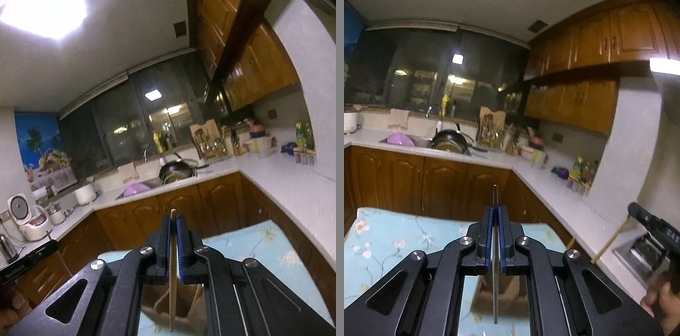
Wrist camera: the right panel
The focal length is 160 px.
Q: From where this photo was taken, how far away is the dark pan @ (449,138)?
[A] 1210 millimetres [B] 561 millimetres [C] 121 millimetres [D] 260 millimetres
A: [A] 1210 millimetres
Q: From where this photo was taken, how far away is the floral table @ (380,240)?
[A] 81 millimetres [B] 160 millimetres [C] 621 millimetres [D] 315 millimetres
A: [D] 315 millimetres
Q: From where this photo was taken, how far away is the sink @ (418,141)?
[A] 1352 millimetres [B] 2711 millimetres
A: [A] 1352 millimetres
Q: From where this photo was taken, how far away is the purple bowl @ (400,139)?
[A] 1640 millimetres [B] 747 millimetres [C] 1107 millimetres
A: [C] 1107 millimetres
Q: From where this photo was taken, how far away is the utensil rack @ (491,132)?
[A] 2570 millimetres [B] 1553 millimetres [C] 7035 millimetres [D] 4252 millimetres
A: [B] 1553 millimetres
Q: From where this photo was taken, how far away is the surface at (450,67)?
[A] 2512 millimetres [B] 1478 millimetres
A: [B] 1478 millimetres
